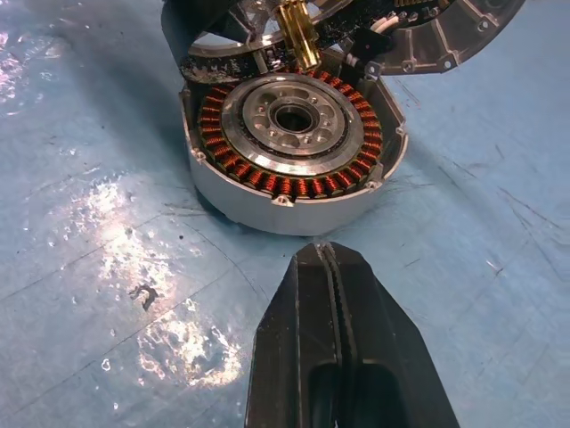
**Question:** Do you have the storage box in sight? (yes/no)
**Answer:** no

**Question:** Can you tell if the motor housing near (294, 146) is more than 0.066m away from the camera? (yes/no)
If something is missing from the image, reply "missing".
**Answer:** yes

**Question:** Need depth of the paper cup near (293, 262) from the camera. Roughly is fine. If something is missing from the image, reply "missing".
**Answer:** missing

